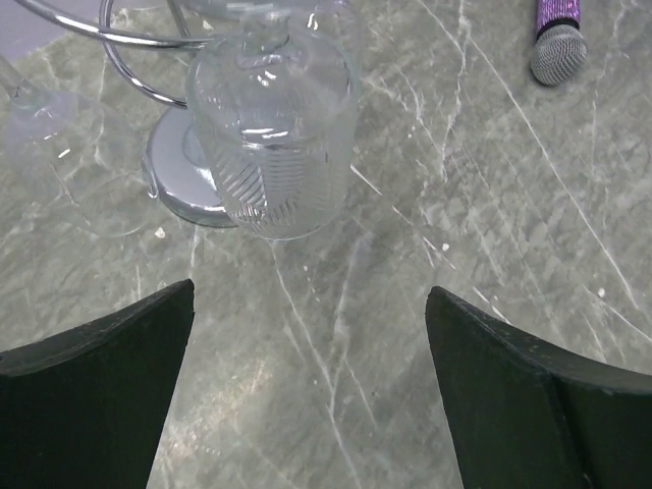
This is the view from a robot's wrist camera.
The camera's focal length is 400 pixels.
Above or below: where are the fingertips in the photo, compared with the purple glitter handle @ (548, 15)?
Below.
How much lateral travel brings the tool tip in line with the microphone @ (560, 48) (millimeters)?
235 millimeters to the right.
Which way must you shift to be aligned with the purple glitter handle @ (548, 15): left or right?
Right.
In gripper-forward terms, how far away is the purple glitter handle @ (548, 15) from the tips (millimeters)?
~376 millimeters.
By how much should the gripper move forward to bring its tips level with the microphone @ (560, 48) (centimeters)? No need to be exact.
~32 centimeters.
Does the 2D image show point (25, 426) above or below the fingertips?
Below.
